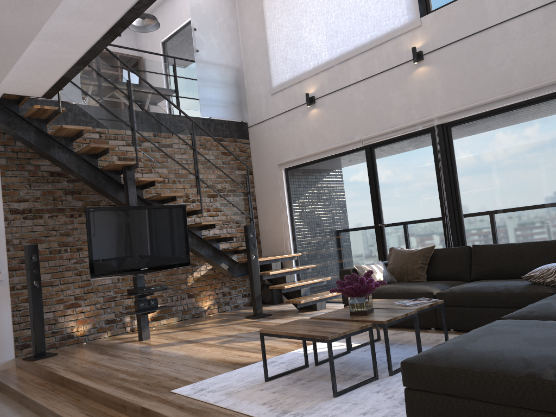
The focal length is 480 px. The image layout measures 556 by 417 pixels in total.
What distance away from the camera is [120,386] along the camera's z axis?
357cm

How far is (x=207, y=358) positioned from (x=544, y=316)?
8.76 feet

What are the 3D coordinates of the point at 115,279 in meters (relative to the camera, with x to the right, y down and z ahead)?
(-2.07, 0.82, 6.14)

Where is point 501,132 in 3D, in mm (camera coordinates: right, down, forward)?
(2319, -861, 4986)

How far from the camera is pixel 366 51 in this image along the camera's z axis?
609 cm

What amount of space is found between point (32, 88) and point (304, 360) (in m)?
3.61

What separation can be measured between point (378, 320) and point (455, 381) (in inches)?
45.7

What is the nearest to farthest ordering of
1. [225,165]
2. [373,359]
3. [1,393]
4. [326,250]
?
[373,359]
[1,393]
[225,165]
[326,250]

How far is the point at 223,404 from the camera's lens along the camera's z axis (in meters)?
2.86

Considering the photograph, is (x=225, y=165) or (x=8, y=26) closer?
(x=8, y=26)

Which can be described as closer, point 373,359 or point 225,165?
point 373,359

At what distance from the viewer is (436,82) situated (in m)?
5.41

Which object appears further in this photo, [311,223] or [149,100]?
[311,223]

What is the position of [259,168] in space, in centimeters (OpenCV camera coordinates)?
(-30, -76, 775)

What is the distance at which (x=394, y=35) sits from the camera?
5766 mm

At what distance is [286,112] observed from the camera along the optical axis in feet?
23.7

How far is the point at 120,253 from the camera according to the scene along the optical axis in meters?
5.24

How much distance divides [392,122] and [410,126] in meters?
0.26

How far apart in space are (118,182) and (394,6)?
3.92 meters

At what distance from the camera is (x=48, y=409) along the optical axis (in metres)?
3.56

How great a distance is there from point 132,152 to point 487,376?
5.60m

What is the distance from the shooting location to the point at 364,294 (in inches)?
135

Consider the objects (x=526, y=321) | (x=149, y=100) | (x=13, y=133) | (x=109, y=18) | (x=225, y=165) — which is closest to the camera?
(x=526, y=321)
